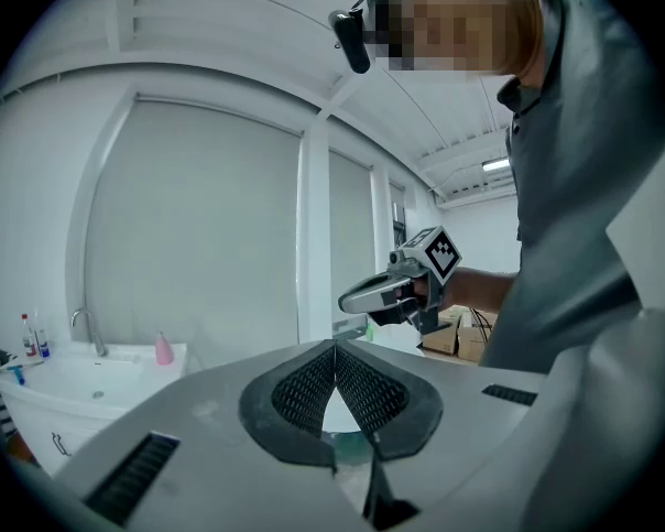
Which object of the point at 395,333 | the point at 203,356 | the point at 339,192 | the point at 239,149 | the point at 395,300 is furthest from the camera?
the point at 395,333

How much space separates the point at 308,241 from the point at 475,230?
3.461 metres

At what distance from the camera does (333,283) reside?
1548mm

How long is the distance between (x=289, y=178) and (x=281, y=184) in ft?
0.326

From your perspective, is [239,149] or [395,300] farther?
[239,149]

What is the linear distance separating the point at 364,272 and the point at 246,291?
1226 mm

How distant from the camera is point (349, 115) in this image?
49.50 inches

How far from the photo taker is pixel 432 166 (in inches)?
78.52

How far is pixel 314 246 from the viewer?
125.9 cm

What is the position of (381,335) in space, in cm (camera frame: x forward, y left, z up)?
(178.8, -55.9, -79.4)

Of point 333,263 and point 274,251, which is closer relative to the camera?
point 274,251

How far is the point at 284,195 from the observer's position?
1290 mm

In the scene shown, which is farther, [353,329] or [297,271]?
[353,329]

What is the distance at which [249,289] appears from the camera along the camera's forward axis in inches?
43.64

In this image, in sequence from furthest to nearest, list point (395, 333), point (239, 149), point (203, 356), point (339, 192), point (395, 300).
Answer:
point (395, 333)
point (339, 192)
point (239, 149)
point (203, 356)
point (395, 300)

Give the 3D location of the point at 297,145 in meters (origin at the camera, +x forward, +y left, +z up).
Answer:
(1.356, 0.328, 1.148)

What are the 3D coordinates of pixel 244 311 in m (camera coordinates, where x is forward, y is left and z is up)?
(1.078, 0.618, -0.324)

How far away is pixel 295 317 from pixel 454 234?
3.557 metres

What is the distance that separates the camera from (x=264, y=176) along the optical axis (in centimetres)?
118.1

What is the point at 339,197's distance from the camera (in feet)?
5.350

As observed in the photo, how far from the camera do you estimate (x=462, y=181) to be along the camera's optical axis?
98.87 inches

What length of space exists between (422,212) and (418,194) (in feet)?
0.991

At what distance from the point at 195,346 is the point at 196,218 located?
845 mm
